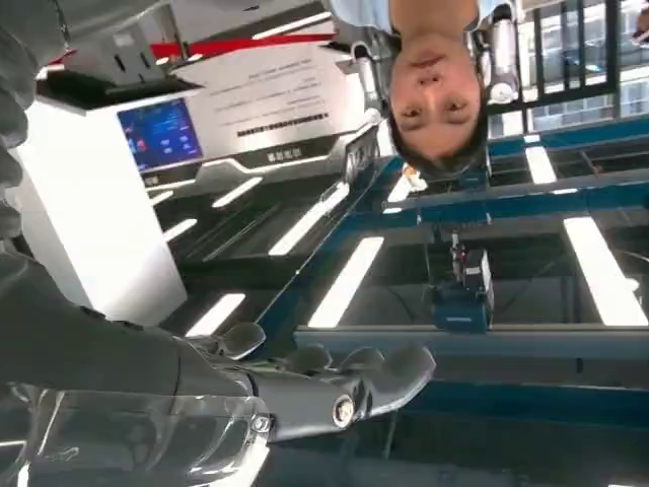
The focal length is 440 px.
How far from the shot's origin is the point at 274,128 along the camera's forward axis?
7664mm

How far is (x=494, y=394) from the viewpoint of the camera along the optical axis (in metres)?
2.194

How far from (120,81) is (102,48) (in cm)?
9.4

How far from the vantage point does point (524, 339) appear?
2.227 metres

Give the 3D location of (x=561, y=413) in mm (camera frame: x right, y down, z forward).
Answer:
(1106, 795, 2056)

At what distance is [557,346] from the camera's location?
7.163 feet

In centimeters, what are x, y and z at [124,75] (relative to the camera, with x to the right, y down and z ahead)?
(-57.5, -48.2, 124.4)

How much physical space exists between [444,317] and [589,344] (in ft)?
2.314

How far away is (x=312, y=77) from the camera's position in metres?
7.118

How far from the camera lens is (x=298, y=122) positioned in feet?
24.611

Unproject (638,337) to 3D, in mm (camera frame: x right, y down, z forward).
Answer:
(1448, 433, 2037)

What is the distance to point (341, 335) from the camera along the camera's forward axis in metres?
2.685

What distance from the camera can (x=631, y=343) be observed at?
206.4 centimetres

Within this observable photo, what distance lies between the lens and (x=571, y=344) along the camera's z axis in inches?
84.99
